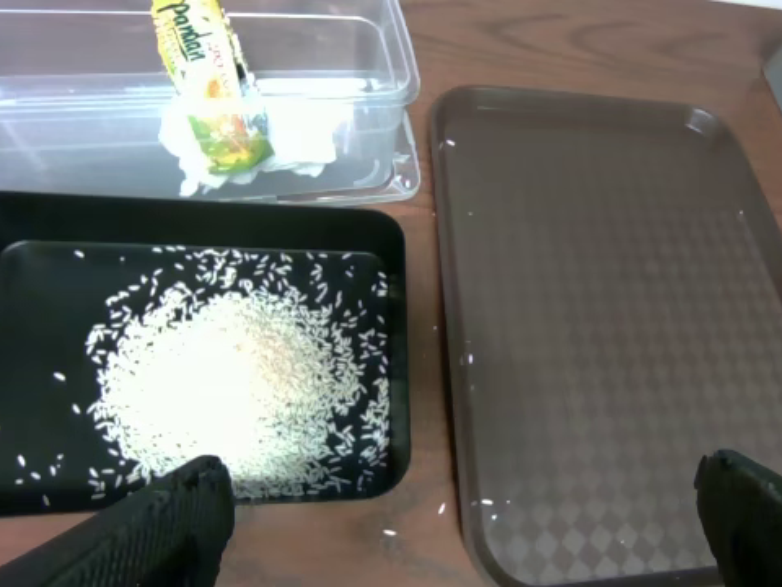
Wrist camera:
Give the horizontal offset in the image from the fingertips to the black tray @ (x=13, y=287). Measure in millimeters. Should be 282 mm to the left.
gap between jaw tips and the brown tray @ (x=641, y=357)? Measure in millimeters. Close to 321 mm.
tcp to the black tray @ (x=13, y=287) along the approach axis, how far
Measure in millimeters. Roughly 227 mm.
